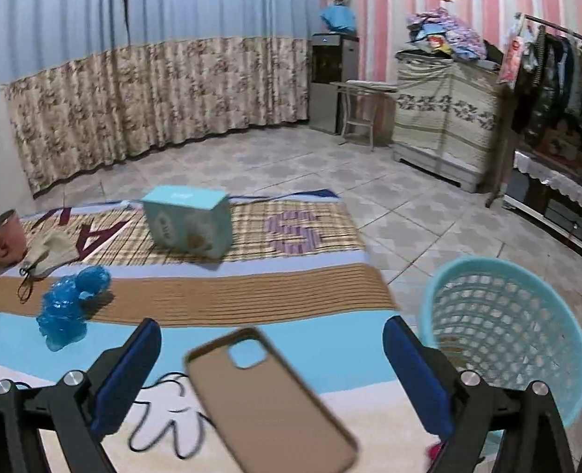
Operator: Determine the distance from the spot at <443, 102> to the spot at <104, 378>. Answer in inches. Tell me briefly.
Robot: Estimated: 81.4 inches.
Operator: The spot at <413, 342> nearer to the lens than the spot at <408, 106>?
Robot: Yes.
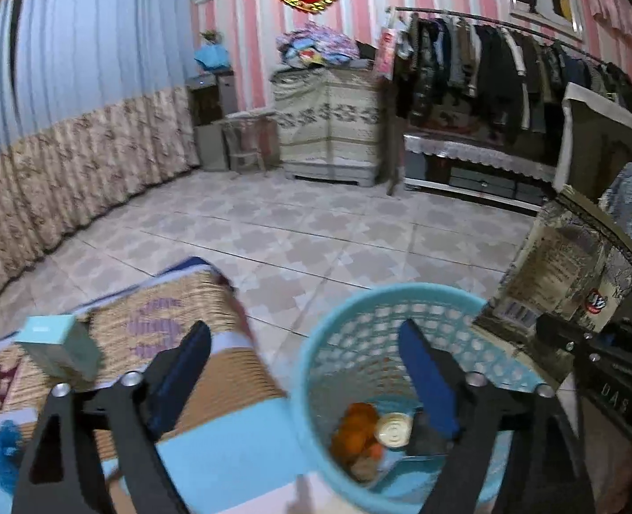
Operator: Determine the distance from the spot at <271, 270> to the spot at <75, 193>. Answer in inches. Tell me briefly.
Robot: Estimated: 74.5 inches.
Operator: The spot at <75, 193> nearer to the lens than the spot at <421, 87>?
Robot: No.
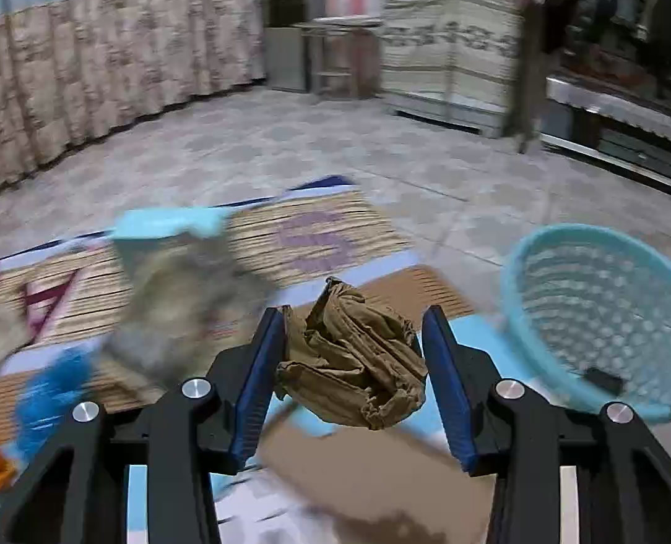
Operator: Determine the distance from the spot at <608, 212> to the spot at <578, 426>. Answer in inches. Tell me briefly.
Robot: Estimated: 65.1 inches.
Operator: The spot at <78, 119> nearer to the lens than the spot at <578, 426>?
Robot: No.
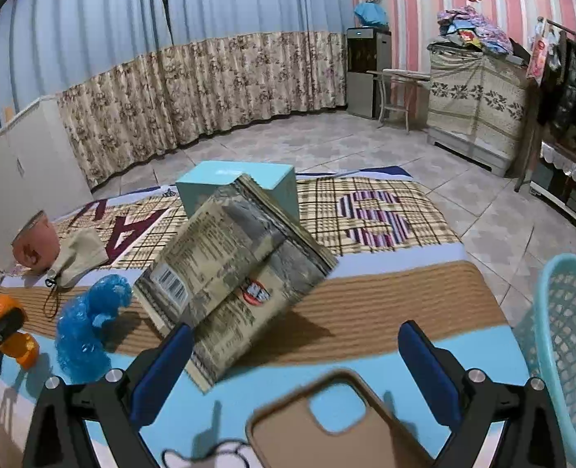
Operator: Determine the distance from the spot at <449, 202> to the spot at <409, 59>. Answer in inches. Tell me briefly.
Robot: Estimated: 70.9 inches.
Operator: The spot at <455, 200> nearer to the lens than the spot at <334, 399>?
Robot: No.
